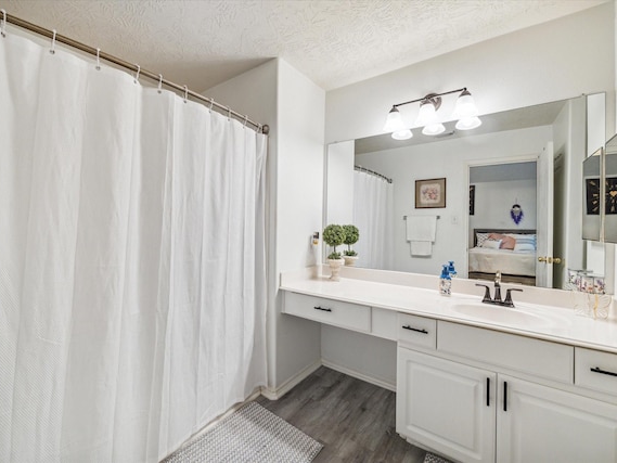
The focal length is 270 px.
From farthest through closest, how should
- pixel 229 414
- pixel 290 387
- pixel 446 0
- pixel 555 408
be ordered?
pixel 290 387
pixel 229 414
pixel 446 0
pixel 555 408

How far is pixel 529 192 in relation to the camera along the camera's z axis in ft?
5.25

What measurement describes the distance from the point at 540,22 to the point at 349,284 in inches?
76.3

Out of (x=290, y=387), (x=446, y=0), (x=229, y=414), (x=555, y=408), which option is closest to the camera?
(x=555, y=408)

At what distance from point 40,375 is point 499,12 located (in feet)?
8.74

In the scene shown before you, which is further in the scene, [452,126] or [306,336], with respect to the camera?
[306,336]

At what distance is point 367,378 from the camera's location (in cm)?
215

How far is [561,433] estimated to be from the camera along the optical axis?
3.52ft

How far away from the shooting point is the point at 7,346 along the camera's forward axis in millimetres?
948

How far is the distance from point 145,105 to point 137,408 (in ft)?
4.66

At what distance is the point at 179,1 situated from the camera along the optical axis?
1420 mm

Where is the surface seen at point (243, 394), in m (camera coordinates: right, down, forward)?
(-0.43, 1.07, 1.81)

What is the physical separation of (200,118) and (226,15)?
1.92ft

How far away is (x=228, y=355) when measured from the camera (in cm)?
170

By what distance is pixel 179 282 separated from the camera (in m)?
1.45

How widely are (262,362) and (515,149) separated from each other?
215 cm

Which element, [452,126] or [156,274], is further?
[452,126]

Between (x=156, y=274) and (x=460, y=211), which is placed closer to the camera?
(x=156, y=274)

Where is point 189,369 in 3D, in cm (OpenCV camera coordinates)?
(-64, 74, 149)

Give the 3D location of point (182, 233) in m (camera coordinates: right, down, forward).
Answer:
(-0.66, 0.01, 1.46)

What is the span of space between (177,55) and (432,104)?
1.76m

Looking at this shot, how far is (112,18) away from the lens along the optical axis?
1.56 m

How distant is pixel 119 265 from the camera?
118cm
